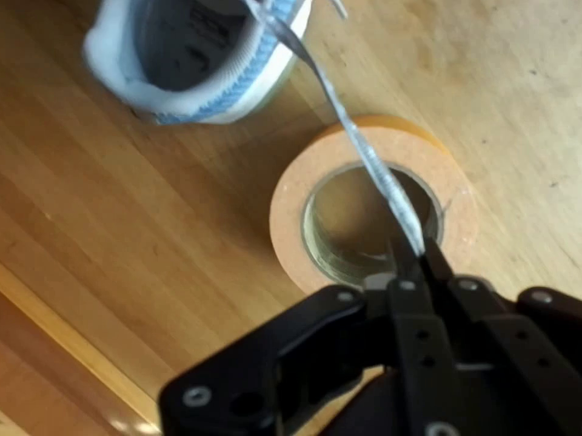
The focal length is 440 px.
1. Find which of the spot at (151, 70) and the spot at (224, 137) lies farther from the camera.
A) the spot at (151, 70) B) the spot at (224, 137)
B
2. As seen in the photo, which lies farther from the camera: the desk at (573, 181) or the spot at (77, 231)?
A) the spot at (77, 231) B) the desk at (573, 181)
A
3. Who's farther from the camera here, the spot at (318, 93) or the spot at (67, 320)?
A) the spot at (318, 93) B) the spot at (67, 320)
B
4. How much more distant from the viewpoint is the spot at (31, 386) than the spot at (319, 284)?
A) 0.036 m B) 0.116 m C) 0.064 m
B
